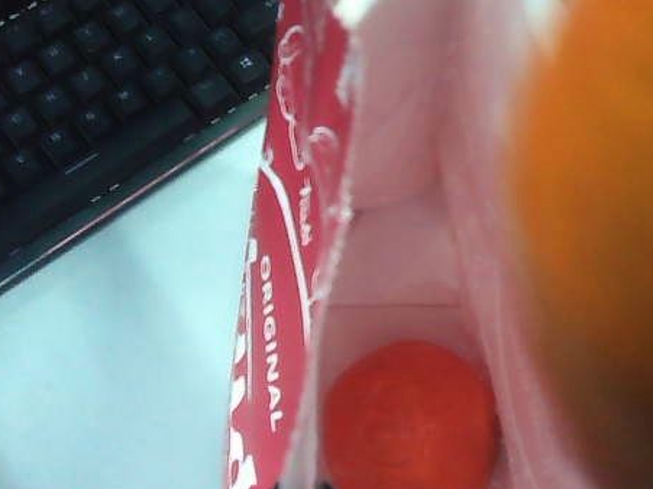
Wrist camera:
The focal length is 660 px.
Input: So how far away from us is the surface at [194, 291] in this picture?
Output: 35.1 centimeters
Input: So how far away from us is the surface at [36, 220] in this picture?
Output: 33.6 centimeters
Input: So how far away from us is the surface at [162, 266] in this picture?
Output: 35.5 centimeters
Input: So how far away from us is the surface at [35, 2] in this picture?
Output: 35.7 centimeters
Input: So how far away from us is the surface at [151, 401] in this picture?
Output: 33.6 centimeters
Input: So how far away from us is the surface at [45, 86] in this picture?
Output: 34.6 centimeters
